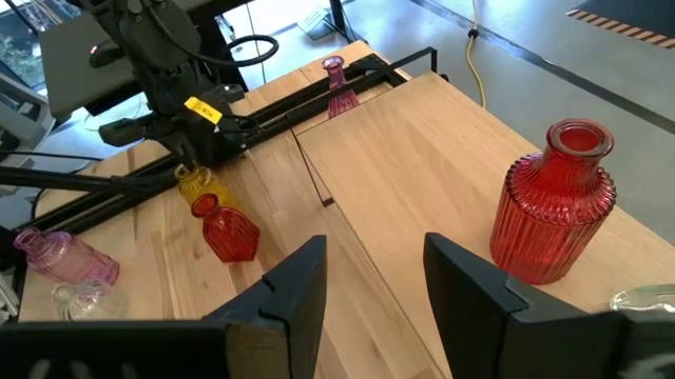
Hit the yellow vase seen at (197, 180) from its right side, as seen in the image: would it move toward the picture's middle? no
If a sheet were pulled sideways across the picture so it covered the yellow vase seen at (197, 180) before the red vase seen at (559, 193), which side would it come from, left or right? left
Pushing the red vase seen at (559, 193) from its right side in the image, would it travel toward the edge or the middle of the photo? the middle
